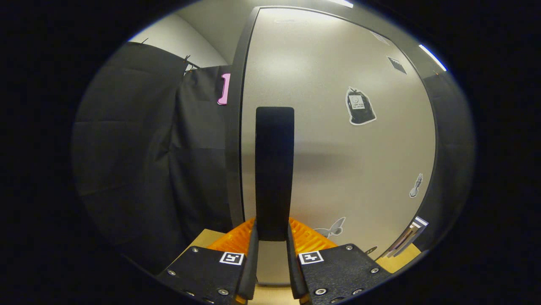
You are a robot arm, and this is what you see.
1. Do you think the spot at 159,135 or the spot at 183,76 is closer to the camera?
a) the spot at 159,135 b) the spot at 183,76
a
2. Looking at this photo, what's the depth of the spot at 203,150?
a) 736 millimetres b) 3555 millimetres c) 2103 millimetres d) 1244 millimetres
a
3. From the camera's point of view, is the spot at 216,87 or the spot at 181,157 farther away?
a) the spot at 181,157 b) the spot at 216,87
b
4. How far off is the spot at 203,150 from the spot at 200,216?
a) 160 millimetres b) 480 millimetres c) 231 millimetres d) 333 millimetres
b
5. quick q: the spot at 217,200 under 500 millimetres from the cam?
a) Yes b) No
b
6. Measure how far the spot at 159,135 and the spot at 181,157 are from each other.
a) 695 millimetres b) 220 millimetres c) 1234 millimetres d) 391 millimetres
b
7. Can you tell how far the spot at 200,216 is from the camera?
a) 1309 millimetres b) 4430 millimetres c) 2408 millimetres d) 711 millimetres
d
